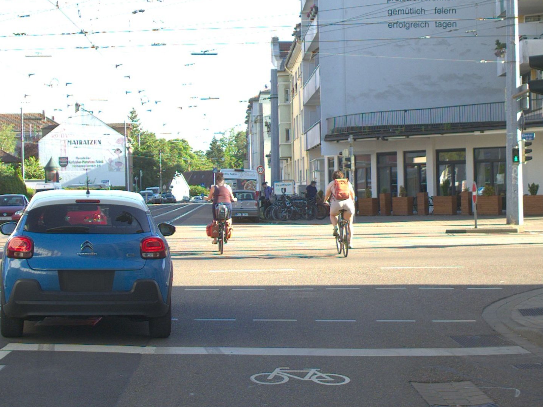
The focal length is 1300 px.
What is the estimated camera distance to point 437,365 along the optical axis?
38.0 ft

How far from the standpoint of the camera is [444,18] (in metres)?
64.6

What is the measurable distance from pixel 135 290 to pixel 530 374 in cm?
374

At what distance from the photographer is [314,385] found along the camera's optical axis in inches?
410

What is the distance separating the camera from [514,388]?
33.9ft

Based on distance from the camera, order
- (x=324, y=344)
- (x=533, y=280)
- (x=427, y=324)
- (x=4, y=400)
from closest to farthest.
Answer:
(x=4, y=400) < (x=324, y=344) < (x=427, y=324) < (x=533, y=280)

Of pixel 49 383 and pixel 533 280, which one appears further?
pixel 533 280

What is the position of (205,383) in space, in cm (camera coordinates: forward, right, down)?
(1040, -52, 143)

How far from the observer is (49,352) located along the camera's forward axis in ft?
39.2

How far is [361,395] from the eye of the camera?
32.7 feet

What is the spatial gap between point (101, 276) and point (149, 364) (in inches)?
46.6

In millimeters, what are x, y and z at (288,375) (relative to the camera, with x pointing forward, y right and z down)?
(10900, 142, 1431)

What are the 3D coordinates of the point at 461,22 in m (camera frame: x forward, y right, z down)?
(64.62, 9.40, -8.90)

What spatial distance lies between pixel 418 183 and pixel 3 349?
5143 centimetres

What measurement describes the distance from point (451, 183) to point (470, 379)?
50.8m

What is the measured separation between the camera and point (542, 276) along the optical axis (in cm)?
2118

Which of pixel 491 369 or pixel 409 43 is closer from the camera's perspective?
pixel 491 369

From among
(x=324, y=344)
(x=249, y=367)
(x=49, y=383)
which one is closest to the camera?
(x=49, y=383)

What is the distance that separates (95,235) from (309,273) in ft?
34.2

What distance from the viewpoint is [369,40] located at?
64.4 metres

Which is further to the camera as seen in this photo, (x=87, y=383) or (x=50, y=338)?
(x=50, y=338)

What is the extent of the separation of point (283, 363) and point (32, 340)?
2725 mm

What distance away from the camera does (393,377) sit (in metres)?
10.9
